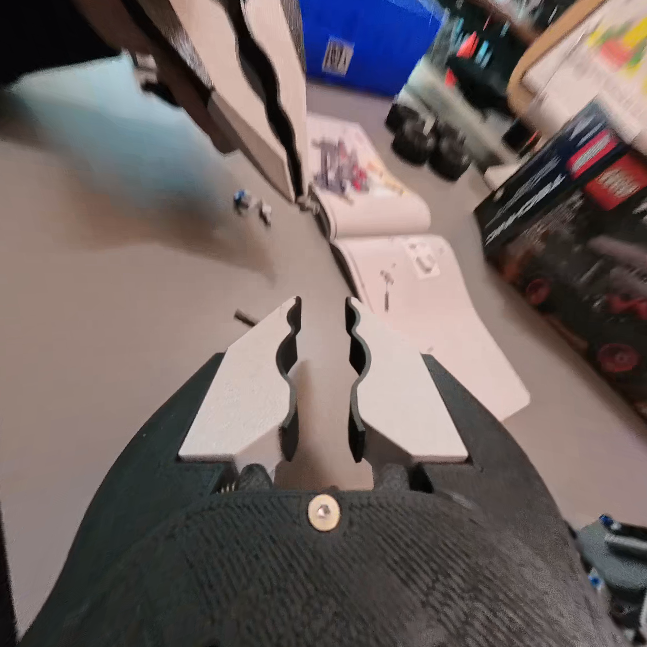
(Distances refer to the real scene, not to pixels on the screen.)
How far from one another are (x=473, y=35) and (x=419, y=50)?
1696 mm

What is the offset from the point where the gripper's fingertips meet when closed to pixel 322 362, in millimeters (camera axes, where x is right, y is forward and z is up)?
(0, 39, -42)

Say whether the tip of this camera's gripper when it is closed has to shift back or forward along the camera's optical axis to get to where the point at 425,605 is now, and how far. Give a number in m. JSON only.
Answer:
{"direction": "back", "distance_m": 0.113}

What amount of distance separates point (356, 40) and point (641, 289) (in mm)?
435

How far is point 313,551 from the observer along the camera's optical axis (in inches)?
1.76

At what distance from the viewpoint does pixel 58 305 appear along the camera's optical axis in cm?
15.1

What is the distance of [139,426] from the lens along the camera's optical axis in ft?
0.456

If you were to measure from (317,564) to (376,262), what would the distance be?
223 mm

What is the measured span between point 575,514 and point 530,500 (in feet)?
0.778

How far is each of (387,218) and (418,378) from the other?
8.96 inches

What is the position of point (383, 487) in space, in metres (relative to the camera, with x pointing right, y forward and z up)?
(0.013, 0.057, -0.034)

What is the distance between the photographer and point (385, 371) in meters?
0.086

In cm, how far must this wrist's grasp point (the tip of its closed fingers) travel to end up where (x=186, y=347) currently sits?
8.9

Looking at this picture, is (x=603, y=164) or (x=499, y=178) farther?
(x=499, y=178)

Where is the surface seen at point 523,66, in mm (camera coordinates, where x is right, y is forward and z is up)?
(259, 352, 333)

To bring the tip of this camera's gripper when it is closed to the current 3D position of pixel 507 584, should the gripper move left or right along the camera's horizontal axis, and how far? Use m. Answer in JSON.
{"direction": "right", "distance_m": 0.028}

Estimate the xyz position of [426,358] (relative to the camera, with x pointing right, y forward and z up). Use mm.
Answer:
(35, 92, -12)

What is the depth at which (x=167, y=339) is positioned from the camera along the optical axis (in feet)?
0.535

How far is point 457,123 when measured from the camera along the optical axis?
1.676 feet

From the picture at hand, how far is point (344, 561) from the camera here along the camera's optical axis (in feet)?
0.144

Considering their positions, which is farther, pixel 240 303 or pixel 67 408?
pixel 240 303

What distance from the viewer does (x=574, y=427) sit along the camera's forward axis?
0.248m

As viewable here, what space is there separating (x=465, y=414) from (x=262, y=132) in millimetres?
166

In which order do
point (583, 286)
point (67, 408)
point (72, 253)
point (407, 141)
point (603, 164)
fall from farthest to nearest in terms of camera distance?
point (407, 141)
point (583, 286)
point (603, 164)
point (72, 253)
point (67, 408)

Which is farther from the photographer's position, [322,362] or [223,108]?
[322,362]

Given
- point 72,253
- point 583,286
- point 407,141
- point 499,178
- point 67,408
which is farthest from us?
point 499,178

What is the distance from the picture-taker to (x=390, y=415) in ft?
0.237
